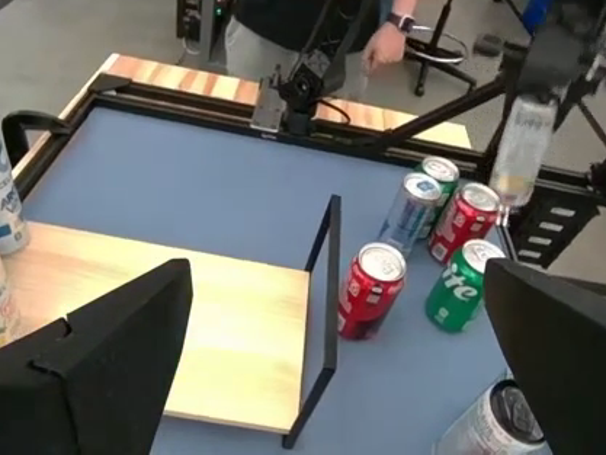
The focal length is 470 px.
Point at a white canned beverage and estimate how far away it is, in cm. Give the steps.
Location: (520, 150)
Endpoints: (500, 142), (544, 157)
Apparent span = sqrt((544 - 500)**2 + (157 - 142)**2) = 46 px
True span ~ 5.8 cm
Distance from the camera = focal length * true span / apparent span = 470 * 5.8 / 46 = 59.3 cm
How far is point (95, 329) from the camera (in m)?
0.070
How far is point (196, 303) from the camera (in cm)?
54.2
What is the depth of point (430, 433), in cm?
52.6
